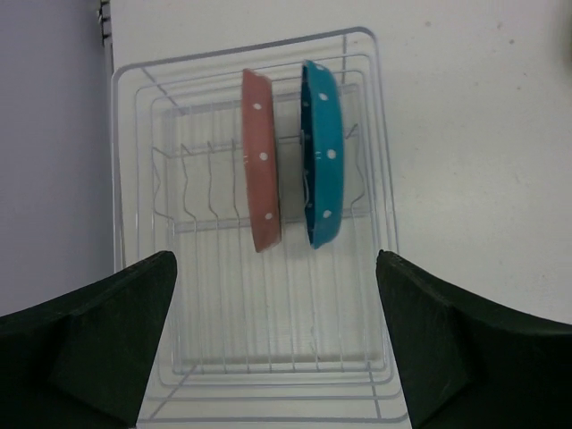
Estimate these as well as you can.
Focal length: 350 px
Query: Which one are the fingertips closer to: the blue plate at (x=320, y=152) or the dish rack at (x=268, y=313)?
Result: the blue plate
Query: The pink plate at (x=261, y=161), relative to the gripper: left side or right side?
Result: left
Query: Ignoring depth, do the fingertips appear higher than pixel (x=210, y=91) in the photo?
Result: no
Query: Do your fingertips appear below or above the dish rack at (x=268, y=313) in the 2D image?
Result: above
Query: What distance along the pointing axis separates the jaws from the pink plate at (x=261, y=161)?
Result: 13.4 centimeters
